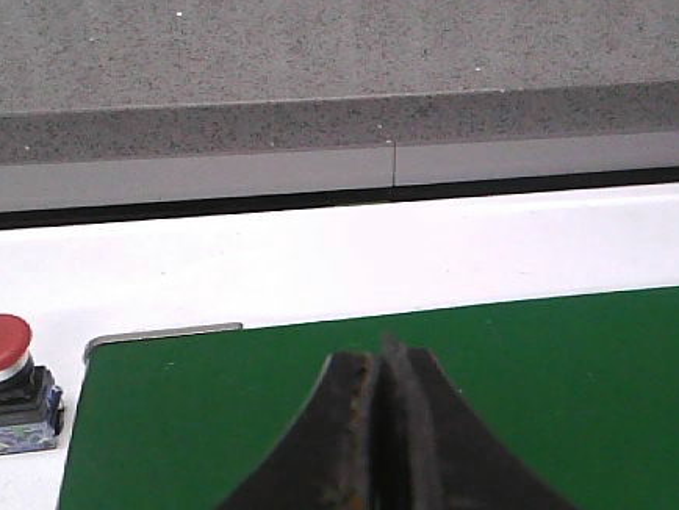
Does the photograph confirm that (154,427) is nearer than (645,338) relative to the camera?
Yes

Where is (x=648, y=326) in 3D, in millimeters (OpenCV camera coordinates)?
(160, 37, 394)

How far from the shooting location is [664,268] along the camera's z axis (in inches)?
20.73

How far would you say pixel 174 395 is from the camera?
37.4cm

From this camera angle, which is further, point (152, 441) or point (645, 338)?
point (645, 338)

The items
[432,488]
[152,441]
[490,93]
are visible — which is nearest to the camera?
[432,488]

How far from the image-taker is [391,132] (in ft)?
1.802

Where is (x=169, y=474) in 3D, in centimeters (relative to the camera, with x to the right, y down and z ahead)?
(-7.3, 9.5, 34.2)

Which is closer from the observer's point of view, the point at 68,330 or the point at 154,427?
the point at 154,427

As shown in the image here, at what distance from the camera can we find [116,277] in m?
0.540

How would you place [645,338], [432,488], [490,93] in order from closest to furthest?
[432,488]
[645,338]
[490,93]

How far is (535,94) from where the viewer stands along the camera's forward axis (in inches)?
20.98

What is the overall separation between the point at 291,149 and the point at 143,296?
0.146 metres

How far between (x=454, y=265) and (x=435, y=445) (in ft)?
1.499

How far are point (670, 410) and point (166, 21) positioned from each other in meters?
0.479

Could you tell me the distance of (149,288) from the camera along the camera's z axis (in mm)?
530

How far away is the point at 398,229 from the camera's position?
1.867 feet

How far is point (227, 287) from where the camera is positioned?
0.529 m

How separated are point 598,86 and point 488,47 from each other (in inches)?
3.61

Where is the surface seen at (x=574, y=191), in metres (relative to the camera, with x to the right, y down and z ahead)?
(0.186, -0.050, 0.596)

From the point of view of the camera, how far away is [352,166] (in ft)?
1.897

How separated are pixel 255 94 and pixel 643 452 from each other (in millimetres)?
339

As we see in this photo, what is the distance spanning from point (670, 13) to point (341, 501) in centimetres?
64.3
